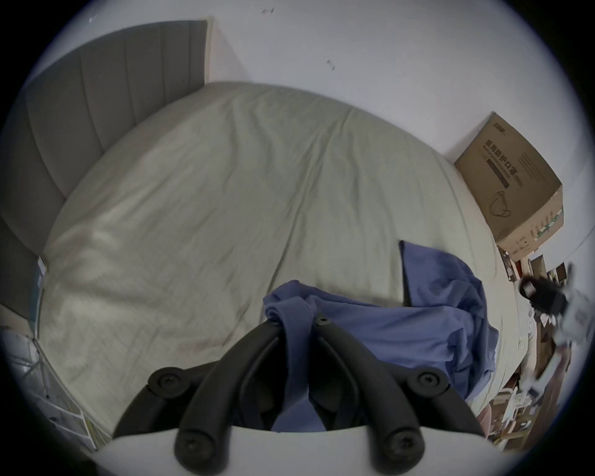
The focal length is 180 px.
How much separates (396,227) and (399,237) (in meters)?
0.020

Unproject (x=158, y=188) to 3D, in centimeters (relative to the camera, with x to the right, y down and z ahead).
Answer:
(-22.5, -8.1, 21.9)

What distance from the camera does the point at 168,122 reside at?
12.60 inches

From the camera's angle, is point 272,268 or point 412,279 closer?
point 272,268

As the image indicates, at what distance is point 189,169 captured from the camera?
24.9 cm

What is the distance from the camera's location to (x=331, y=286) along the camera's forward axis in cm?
20.8

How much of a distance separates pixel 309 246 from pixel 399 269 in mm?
149

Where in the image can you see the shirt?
(418, 321)

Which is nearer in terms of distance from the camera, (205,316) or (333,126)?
(205,316)

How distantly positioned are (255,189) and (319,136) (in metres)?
0.248

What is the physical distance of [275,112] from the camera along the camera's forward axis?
417mm

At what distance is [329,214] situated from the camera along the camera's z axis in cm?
26.3

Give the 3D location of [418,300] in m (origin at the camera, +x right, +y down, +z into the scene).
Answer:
(0.187, 0.095, 0.222)

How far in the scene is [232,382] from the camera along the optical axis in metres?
0.044

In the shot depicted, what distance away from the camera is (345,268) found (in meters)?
0.224

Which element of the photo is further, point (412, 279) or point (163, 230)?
point (412, 279)

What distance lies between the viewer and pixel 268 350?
0.069 metres

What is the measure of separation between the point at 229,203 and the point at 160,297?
0.154m
